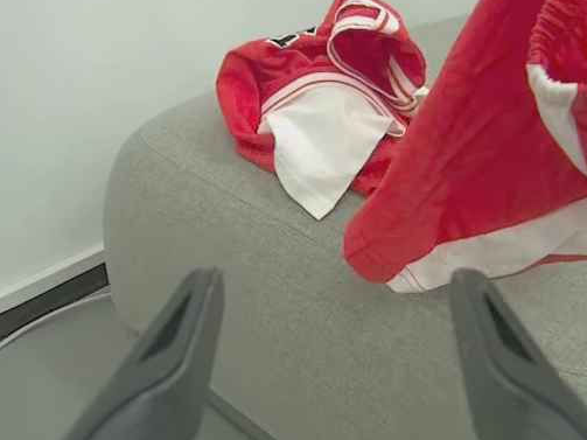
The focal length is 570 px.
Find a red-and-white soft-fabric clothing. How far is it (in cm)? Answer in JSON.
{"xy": [319, 85], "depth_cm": 44.4}
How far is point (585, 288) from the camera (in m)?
0.377
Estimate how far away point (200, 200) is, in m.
0.472
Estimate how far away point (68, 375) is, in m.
0.657
